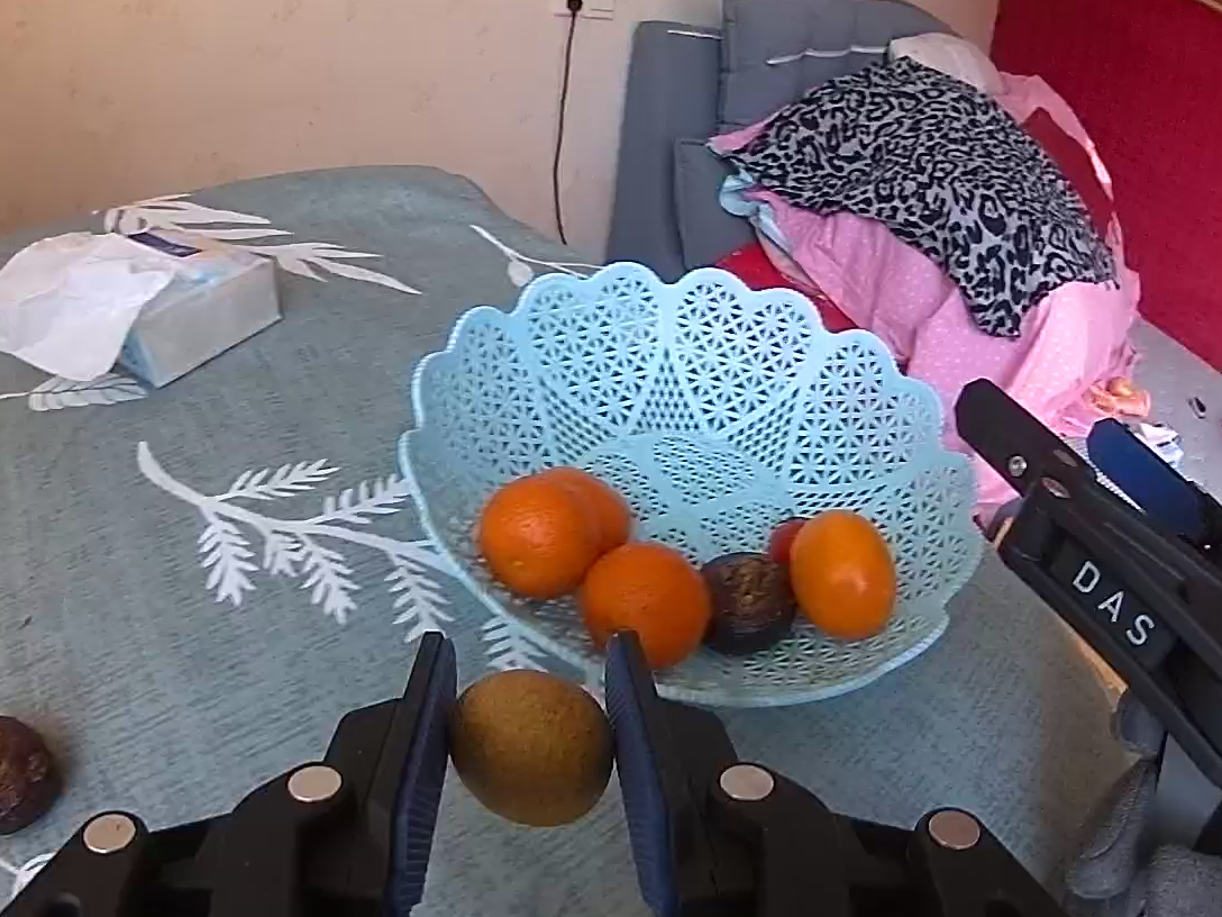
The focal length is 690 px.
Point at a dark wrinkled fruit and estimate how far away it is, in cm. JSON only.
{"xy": [751, 588], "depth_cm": 22.4}
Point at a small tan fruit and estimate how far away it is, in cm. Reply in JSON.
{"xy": [527, 741], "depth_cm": 10.1}
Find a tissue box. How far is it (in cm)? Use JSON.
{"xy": [221, 299], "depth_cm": 33.7}
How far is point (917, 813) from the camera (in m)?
0.18
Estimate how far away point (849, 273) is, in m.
1.27
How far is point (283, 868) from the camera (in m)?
0.06
